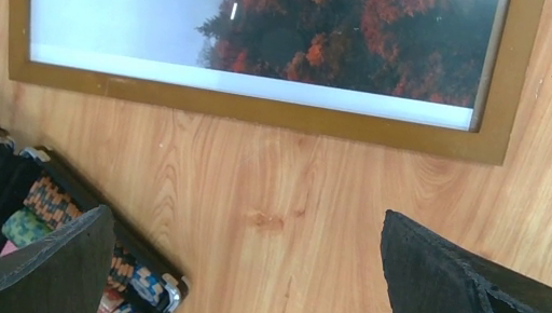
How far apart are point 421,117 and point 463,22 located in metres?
0.071

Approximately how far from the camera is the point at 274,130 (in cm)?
38.9

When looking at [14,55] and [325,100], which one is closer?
[325,100]

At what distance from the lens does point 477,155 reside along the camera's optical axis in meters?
0.347

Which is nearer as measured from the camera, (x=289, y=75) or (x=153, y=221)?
(x=289, y=75)

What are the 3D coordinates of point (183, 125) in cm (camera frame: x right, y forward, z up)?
(-8.3, 41.2, 2.7)

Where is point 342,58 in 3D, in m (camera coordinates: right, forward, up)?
(0.049, 0.356, 0.074)

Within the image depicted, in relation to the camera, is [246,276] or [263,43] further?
[246,276]

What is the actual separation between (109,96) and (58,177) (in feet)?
0.291

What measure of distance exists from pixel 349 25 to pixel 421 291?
0.269 m

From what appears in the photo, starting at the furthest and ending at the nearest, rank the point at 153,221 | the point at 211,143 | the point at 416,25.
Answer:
the point at 153,221 → the point at 211,143 → the point at 416,25

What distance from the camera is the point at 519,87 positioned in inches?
13.05

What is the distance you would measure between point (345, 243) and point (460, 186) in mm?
100

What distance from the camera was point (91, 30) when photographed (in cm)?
41.4

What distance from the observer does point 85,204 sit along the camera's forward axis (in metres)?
0.418

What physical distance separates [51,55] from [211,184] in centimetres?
19.9

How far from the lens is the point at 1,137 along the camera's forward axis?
0.411 meters

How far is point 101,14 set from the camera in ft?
1.338

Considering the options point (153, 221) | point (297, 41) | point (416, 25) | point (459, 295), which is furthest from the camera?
point (153, 221)

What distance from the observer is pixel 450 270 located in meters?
0.101

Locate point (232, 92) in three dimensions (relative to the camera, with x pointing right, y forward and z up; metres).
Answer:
(-0.037, 0.390, 0.054)

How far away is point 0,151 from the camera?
422 mm

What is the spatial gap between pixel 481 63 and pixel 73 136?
364 millimetres
